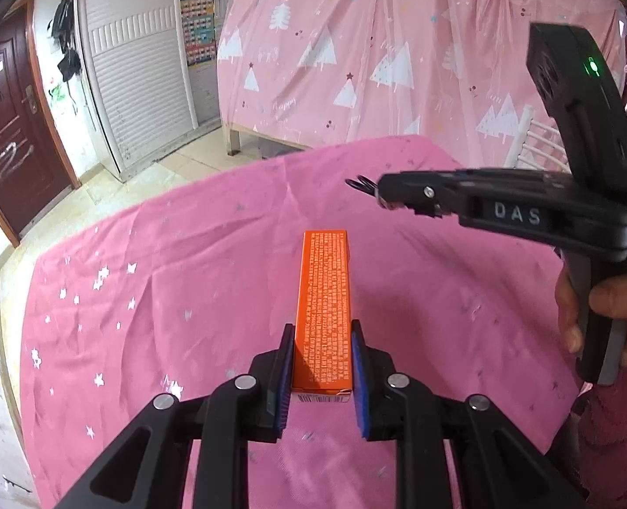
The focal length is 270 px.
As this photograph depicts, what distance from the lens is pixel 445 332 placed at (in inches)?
6.51

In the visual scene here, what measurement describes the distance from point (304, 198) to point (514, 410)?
10.06 inches

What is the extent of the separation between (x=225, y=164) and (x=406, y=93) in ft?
4.08

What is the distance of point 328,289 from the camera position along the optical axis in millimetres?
123

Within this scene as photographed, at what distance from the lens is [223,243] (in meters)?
0.22

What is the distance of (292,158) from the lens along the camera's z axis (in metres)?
0.30

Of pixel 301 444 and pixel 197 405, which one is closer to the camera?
pixel 197 405

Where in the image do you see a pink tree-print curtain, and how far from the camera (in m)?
(364, 54), 0.939 m

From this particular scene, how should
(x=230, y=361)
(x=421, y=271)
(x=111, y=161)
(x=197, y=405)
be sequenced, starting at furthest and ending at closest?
1. (x=111, y=161)
2. (x=421, y=271)
3. (x=230, y=361)
4. (x=197, y=405)

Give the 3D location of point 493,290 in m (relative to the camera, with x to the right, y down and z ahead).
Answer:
(0.151, 0.029, 0.188)

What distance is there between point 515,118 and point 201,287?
125.6 cm

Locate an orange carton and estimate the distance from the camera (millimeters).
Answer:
(325, 304), 118 millimeters

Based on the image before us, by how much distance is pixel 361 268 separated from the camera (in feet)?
0.66

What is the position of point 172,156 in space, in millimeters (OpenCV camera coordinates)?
(-1119, -783, 1820)

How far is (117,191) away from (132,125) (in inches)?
19.43

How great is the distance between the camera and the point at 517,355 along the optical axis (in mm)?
148

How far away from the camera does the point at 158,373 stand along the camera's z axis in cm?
14.2

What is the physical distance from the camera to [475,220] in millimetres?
100

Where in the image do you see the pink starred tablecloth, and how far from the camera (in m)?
(167, 273), 0.195 m
